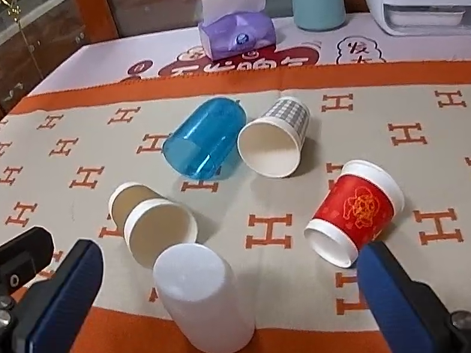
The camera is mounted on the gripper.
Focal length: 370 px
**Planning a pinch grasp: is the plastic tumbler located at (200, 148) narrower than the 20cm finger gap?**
yes

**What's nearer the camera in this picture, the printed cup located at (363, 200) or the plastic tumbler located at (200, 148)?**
printed cup

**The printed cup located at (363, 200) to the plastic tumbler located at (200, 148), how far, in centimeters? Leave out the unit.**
18.9

